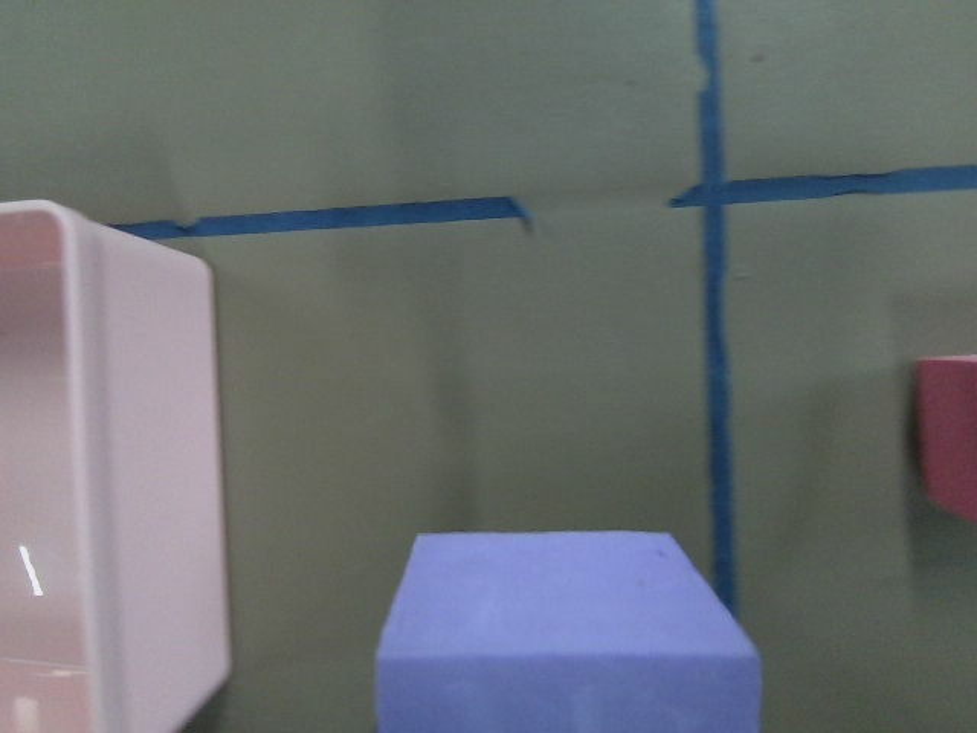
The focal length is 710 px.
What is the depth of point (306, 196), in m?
0.358
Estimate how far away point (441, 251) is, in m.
0.344
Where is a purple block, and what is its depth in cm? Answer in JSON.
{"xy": [565, 634], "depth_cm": 13.0}
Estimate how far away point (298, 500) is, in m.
0.364
